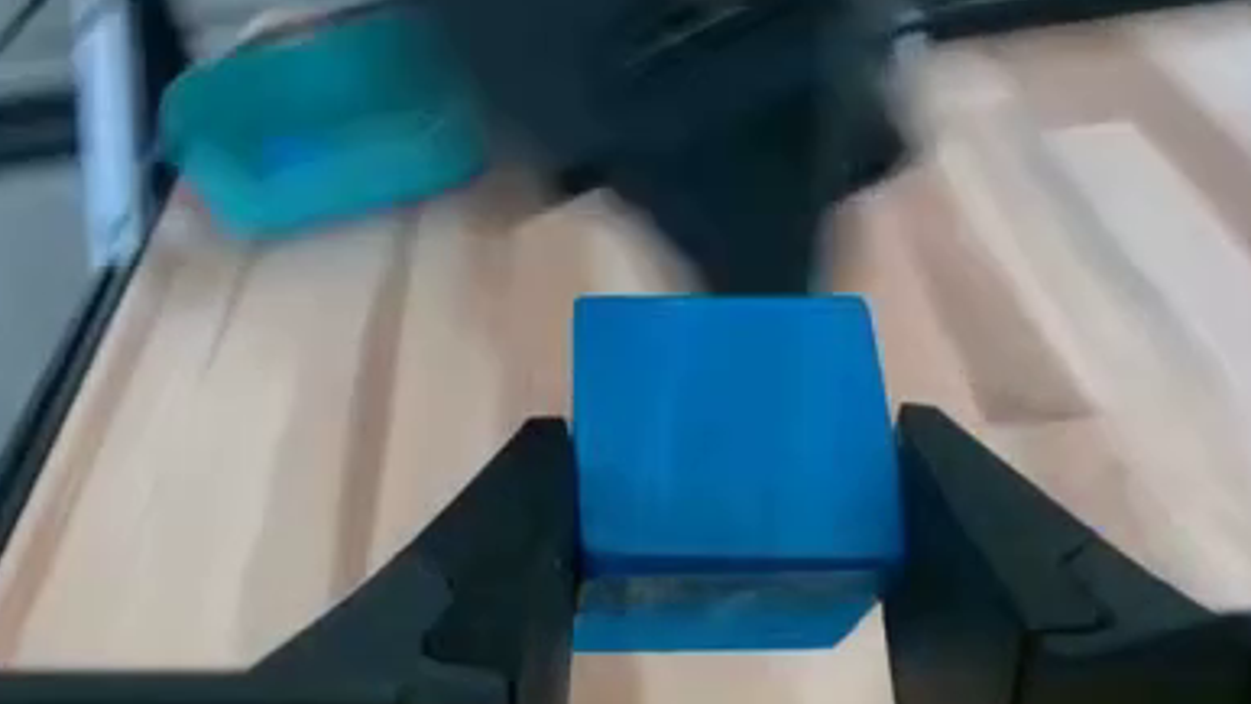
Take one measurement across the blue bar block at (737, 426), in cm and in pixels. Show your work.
True size ≈ 3.4 cm
Edge pixels: (735, 300), (741, 648)
Size in pixels = √((741 - 735)² + (648 - 300)²) = 348 px
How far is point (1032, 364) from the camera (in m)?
0.399
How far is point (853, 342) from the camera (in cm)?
10.4
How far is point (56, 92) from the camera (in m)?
0.680
